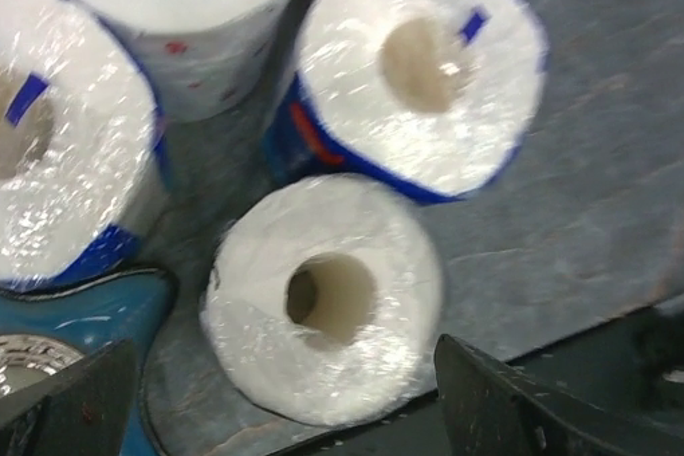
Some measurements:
Input: If the plain white roll at <197, 23> were stacked directly on top of the blue-white roll at <412, 91>, which way would the plain white roll at <197, 23> have to shift sideways in the image: left or right?
Output: Right.
Input: If this image were mirrored top-to-bottom, would the plain white roll at <197, 23> then be to the right or left of the blue-white roll at <412, 91>?
Output: Left.
